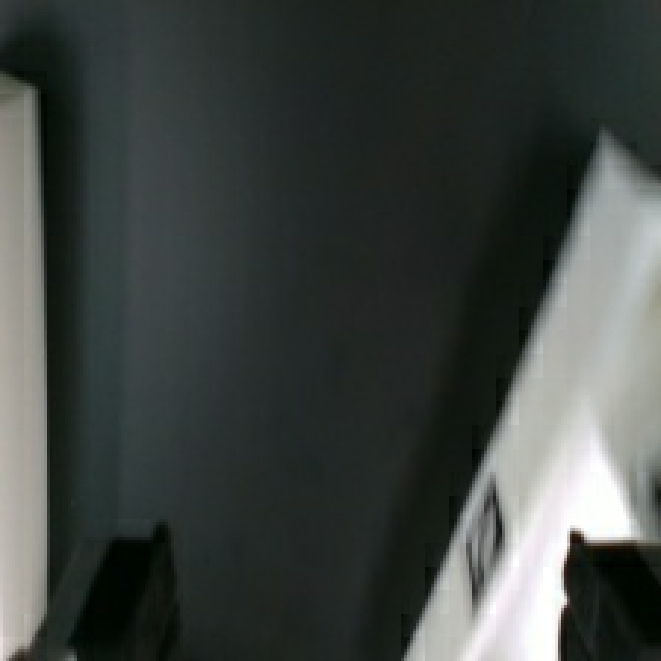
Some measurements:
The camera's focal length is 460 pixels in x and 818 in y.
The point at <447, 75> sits 6 inches from the camera.
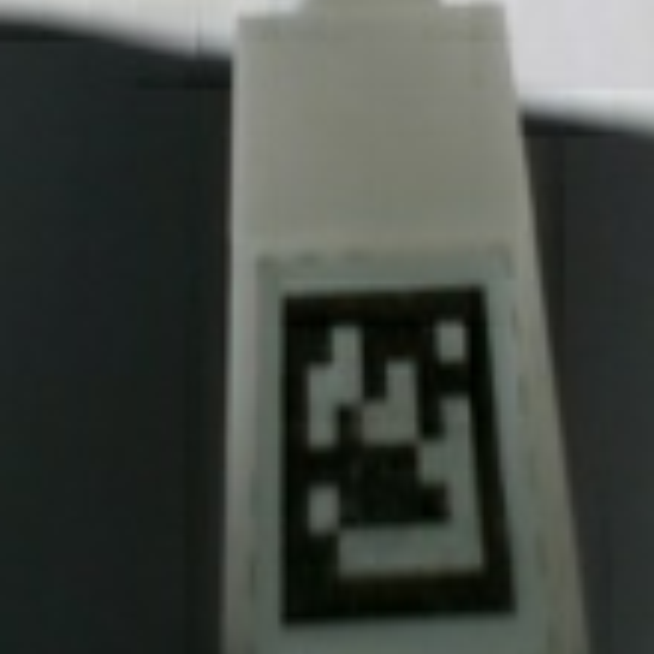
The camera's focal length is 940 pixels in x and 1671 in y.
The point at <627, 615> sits 11 inches from the camera.
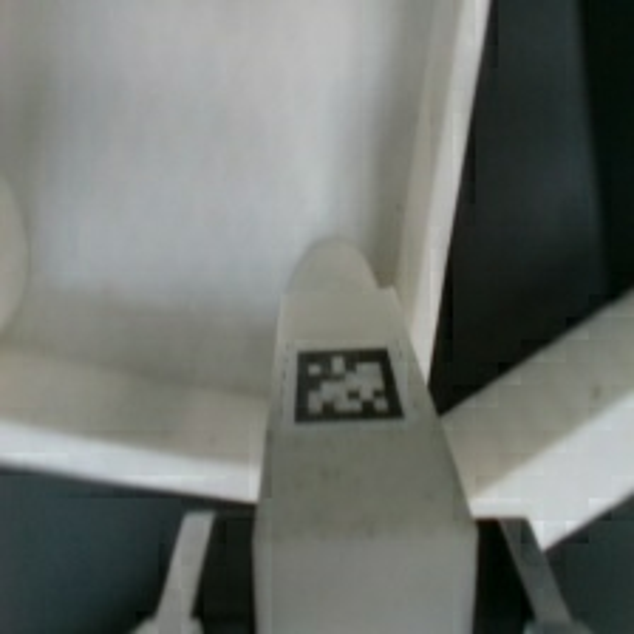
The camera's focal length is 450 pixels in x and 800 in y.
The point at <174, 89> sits 5 inches from the camera.
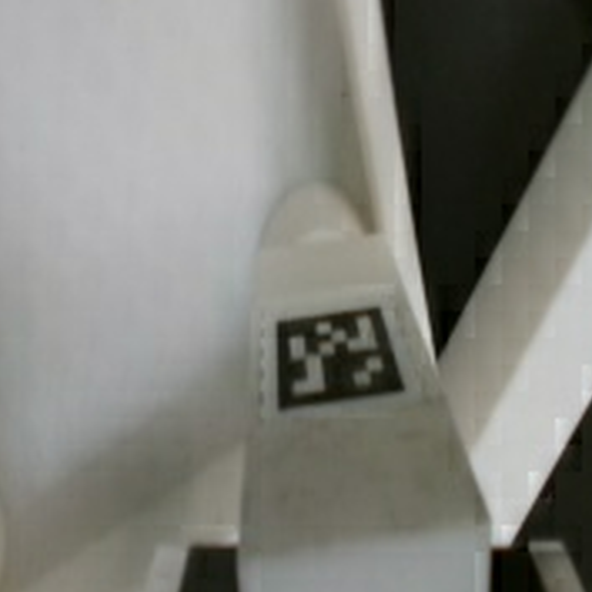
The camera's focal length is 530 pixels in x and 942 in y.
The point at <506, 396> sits 5 inches from the camera.
